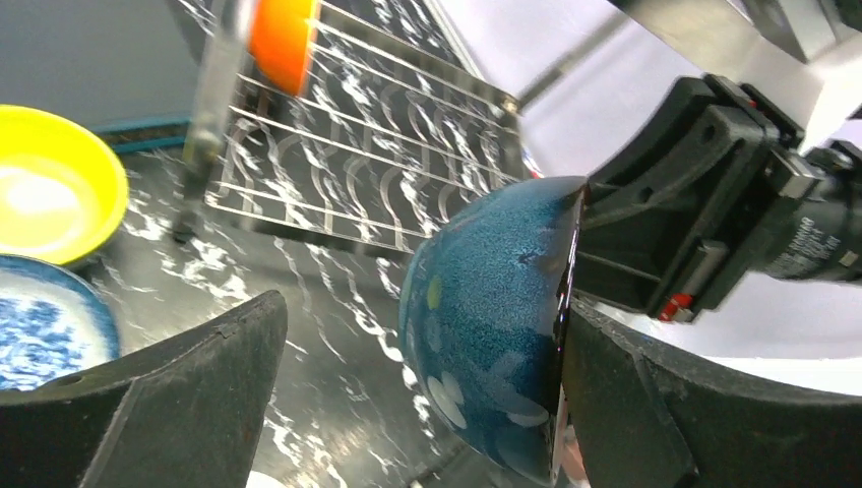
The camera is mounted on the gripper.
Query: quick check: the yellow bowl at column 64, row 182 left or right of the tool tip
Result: left
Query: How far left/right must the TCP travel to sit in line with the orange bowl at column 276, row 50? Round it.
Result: left: 13 centimeters
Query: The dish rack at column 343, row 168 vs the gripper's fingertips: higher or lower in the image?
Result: higher
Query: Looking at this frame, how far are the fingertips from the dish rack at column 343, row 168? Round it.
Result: 39 centimeters
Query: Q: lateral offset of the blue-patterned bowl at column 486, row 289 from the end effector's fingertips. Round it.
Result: right: 2 centimeters
